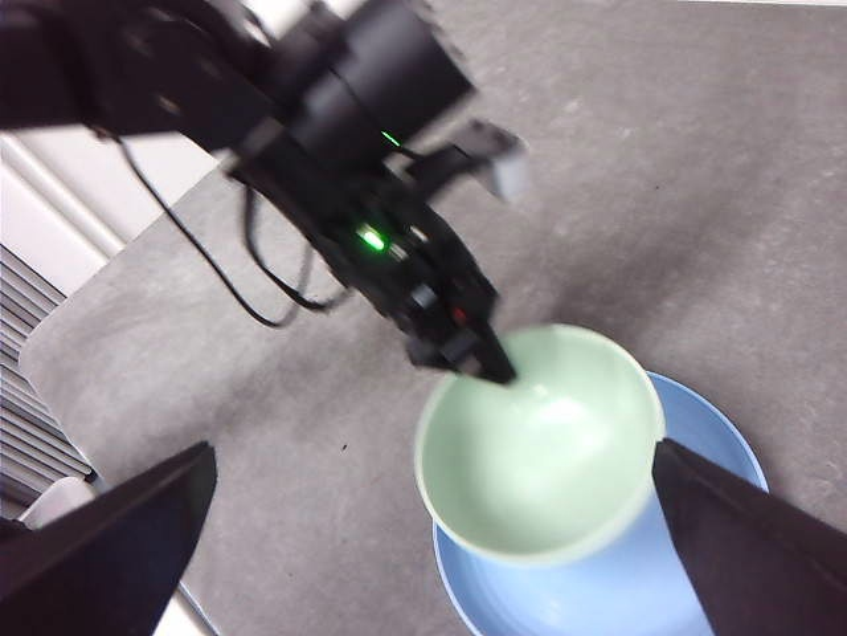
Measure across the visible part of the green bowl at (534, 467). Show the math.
Actual size: about 13.2 cm
Opposite edges: (438, 524), (646, 377)
Apparent size = sqrt((646 - 438)^2 + (524 - 377)^2) = 255 px
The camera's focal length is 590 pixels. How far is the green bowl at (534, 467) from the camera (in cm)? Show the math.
Depth = focal length * actual size / apparent size = 590 * 13.2 / 255 = 30.5 cm
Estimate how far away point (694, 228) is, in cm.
49.7
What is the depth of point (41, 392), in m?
0.65
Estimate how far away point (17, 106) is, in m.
0.23
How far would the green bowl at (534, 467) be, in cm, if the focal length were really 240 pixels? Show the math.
Depth = focal length * actual size / apparent size = 240 * 13.2 / 255 = 12.4 cm
